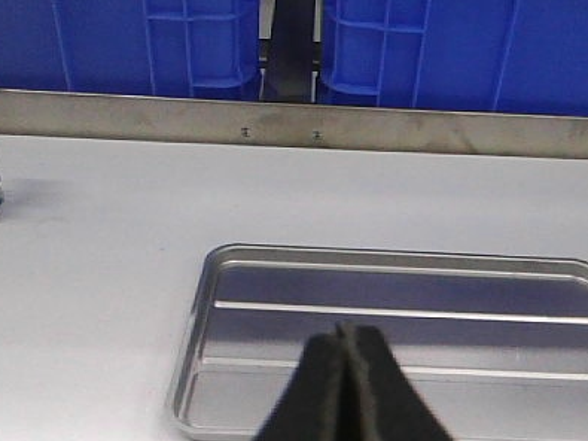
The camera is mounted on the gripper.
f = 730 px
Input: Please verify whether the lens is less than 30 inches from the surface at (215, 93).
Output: yes
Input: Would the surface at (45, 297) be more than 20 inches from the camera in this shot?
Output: no
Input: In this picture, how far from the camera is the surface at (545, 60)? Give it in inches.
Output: around 20.2 inches
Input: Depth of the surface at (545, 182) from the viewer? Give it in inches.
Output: around 20.4 inches
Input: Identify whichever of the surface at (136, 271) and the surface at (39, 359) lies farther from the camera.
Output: the surface at (136, 271)
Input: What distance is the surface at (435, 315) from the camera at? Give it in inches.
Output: around 15.5 inches
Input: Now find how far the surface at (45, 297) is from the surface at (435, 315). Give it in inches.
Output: around 8.4 inches
